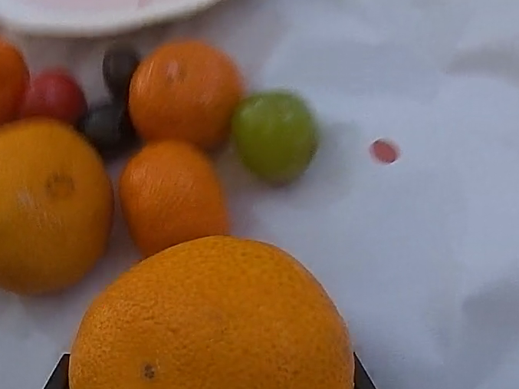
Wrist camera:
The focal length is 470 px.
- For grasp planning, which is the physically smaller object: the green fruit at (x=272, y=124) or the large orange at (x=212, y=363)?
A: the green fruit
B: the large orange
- A
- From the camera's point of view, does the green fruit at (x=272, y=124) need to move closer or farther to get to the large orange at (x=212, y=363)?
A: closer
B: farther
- A
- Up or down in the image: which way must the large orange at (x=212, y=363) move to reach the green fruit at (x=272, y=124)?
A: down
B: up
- B
